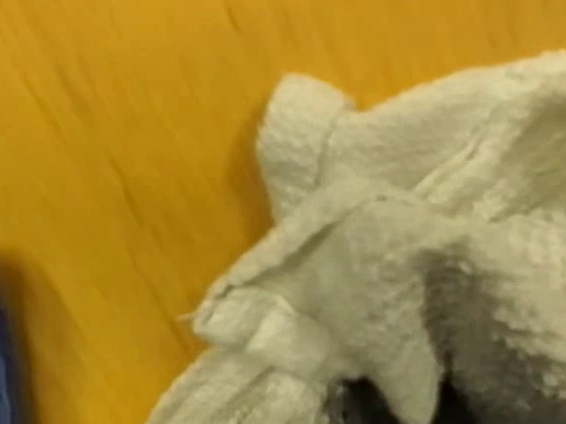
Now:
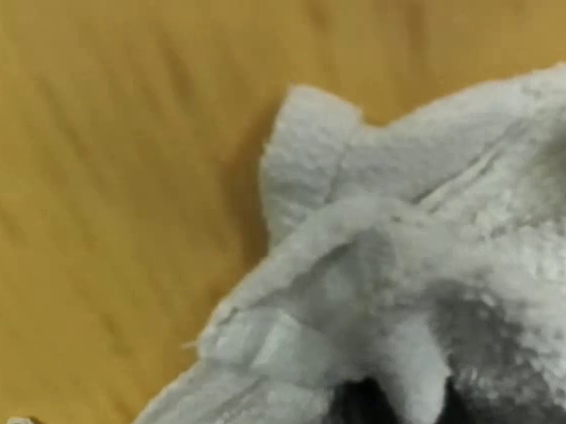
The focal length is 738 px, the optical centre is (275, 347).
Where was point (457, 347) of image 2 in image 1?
moved
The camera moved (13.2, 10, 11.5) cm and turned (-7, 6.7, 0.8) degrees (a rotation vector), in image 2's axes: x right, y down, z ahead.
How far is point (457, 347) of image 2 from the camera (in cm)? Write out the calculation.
Same point in image 1: it moved, so can't triangulate
Depth ≈ 14.3 cm
